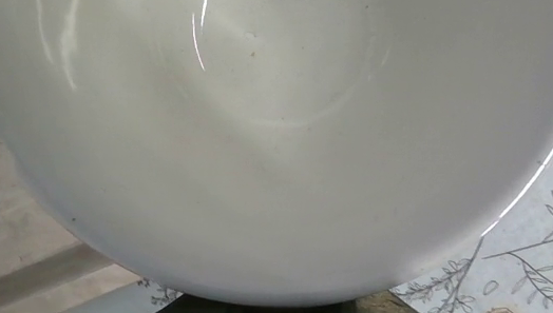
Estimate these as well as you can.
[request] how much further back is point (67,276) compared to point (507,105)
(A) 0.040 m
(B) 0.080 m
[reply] (B)
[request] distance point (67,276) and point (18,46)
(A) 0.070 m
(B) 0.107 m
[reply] (B)
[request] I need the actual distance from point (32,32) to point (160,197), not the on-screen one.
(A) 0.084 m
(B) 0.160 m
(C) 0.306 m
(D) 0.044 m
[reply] (D)
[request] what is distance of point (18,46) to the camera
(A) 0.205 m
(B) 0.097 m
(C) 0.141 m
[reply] (B)
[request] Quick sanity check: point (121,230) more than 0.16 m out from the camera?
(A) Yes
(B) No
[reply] (B)
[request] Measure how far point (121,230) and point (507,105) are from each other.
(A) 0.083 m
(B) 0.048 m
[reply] (A)
